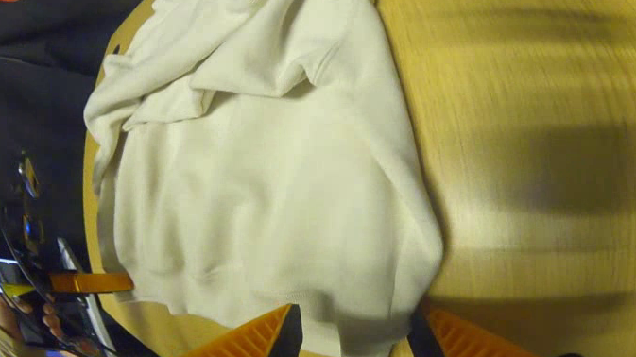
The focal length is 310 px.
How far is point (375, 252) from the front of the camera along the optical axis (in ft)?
0.441

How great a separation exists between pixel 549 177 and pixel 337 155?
0.102 metres

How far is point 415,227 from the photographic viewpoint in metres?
0.128

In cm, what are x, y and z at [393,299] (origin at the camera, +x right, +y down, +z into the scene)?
(3.4, 6.5, 12.7)

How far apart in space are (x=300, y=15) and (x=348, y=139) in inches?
4.14

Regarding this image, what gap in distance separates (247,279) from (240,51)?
0.531 feet

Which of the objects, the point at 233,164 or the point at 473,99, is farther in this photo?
the point at 233,164

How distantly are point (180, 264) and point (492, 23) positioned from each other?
29.3cm

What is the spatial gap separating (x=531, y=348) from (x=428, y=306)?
0.060m

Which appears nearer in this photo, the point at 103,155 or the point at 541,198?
the point at 541,198

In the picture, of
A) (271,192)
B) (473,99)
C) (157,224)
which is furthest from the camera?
(157,224)

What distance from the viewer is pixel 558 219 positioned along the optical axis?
97 mm

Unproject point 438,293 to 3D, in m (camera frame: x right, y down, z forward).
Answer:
(0.055, 0.062, 0.125)

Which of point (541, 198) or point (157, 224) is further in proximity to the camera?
point (157, 224)

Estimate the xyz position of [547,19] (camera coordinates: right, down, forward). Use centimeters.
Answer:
(11.0, -9.0, 9.7)

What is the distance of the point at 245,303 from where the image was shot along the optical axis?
0.190 meters

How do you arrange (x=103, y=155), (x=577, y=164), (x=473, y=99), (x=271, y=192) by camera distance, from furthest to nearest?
(x=103, y=155)
(x=271, y=192)
(x=473, y=99)
(x=577, y=164)

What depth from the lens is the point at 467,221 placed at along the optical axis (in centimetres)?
12.1

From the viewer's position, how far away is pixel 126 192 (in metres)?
0.314

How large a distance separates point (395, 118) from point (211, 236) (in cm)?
14.7

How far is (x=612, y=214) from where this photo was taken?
0.081 metres

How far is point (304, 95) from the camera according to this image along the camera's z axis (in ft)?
0.553

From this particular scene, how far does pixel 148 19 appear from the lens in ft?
1.280
